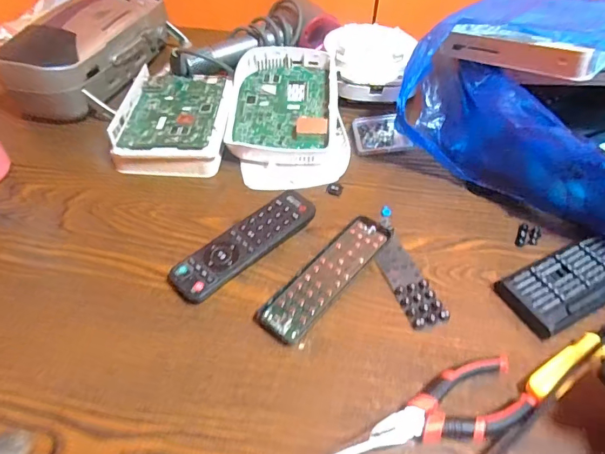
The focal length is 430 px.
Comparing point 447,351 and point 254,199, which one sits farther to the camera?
point 254,199

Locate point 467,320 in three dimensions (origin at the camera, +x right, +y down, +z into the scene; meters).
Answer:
(0.149, 0.084, 0.386)

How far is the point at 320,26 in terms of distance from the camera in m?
0.636

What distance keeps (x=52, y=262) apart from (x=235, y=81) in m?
0.309

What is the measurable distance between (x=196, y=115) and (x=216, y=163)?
2.67 inches

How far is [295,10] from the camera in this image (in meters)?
0.613

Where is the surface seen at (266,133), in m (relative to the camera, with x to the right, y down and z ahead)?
(-0.044, -0.113, 0.517)

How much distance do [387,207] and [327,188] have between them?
0.232 ft

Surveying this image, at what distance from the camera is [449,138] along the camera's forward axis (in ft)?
1.738

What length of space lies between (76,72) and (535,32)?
512 millimetres

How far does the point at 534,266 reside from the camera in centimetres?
41.7

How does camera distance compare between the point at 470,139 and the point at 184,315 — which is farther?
the point at 470,139

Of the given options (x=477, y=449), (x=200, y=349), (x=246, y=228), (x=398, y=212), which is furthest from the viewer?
(x=398, y=212)

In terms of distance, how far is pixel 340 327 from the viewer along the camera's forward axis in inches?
14.87

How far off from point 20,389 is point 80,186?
223 millimetres

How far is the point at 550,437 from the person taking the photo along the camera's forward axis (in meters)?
0.324

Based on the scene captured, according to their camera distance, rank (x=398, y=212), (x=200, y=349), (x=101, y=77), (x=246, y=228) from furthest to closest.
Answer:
(x=101, y=77) > (x=398, y=212) > (x=246, y=228) > (x=200, y=349)

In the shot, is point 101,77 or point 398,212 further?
point 101,77

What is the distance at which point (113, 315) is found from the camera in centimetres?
38.3

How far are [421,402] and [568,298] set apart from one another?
180 millimetres

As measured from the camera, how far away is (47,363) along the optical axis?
35.4 centimetres

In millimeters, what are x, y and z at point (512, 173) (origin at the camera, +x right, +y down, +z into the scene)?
(224, -57, 456)

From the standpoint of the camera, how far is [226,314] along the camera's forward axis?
38.4cm
